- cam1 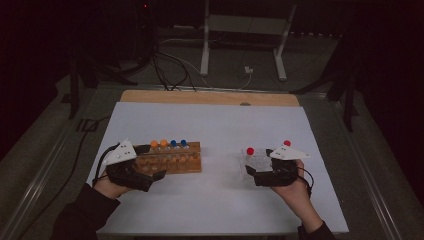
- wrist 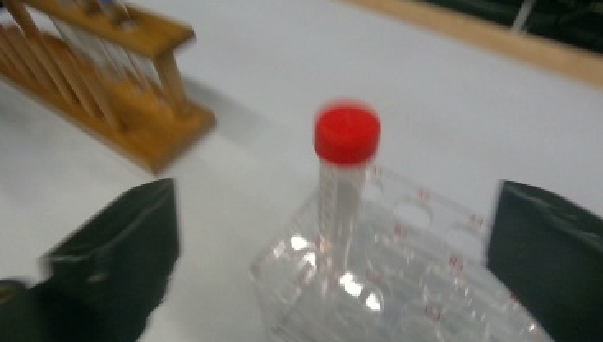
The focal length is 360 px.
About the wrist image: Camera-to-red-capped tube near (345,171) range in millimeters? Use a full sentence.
The red-capped tube near (345,171) appears at a camera distance of 115 millimetres.

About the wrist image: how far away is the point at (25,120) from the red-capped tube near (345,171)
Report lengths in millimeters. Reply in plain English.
Straight-line distance, the red-capped tube near (345,171) to the point at (25,120): 316 millimetres.

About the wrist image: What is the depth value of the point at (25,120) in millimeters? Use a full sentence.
Looking through the camera, the point at (25,120) is about 302 millimetres away.

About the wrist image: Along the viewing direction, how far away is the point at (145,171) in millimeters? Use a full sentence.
Relative to the camera, the point at (145,171) sits at a depth of 265 millimetres.

